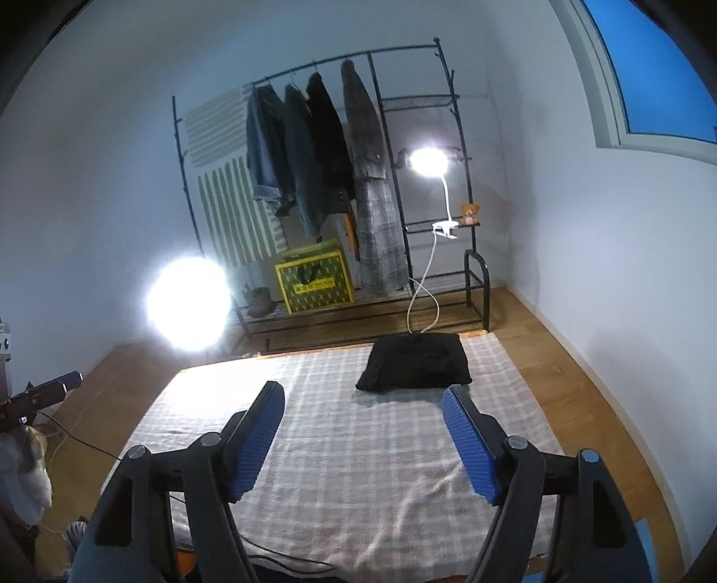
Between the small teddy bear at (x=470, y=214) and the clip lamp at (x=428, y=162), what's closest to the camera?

clip lamp

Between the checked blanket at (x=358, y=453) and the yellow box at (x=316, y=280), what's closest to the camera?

checked blanket

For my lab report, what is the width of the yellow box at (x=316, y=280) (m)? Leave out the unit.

0.324

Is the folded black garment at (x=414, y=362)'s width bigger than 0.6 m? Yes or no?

no

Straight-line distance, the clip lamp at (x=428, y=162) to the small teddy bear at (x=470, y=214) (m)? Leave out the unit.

0.350

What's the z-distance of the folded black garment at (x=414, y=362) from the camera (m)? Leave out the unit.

0.624

